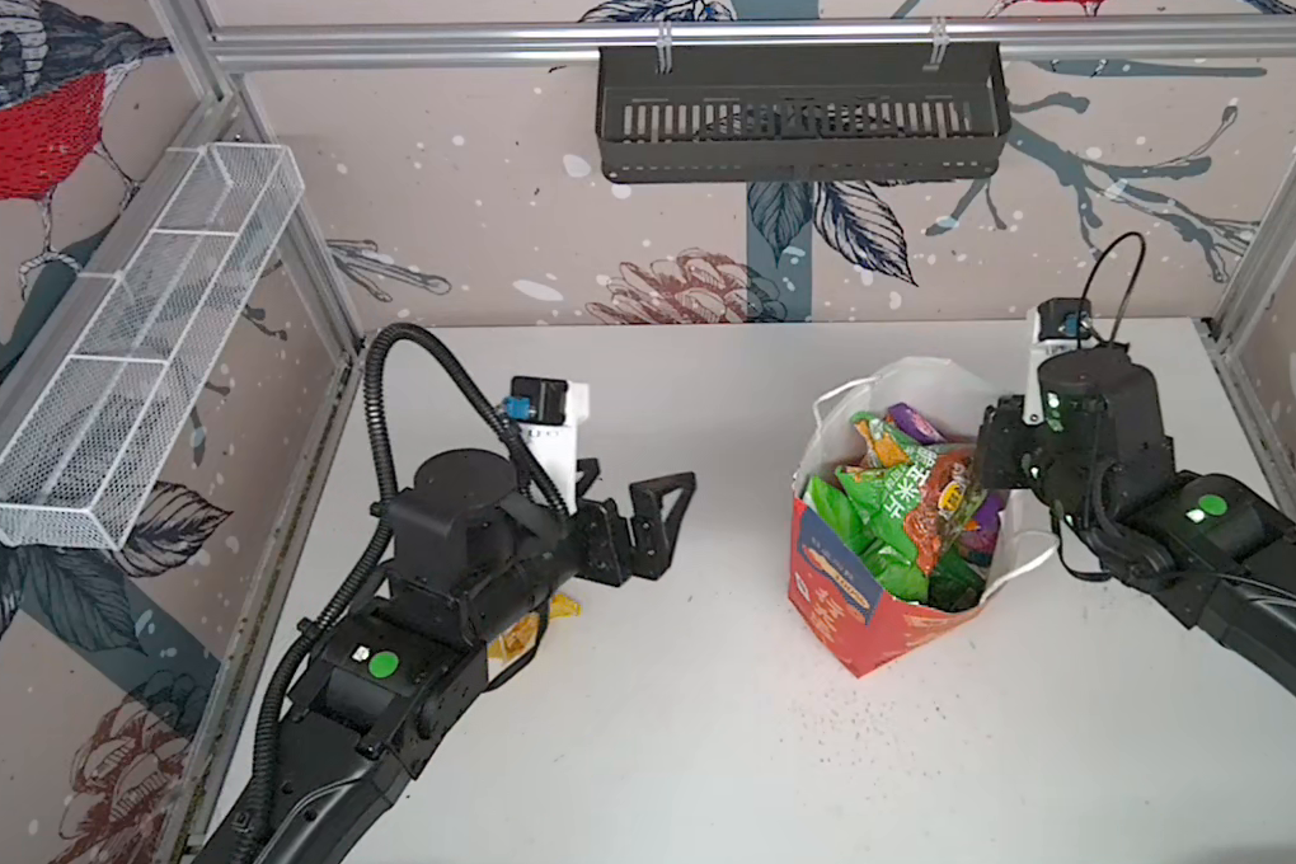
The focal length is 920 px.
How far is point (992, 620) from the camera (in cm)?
96.4
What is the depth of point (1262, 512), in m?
0.539
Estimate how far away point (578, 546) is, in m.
0.623
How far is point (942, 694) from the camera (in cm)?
91.0
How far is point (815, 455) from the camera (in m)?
0.780
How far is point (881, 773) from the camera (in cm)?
86.6
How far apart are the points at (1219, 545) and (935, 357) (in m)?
0.309
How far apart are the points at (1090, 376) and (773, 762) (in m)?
0.497
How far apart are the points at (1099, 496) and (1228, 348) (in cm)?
84.4
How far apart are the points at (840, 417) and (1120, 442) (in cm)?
27.2
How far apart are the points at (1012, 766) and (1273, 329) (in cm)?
70.5
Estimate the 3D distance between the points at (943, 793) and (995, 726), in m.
0.088
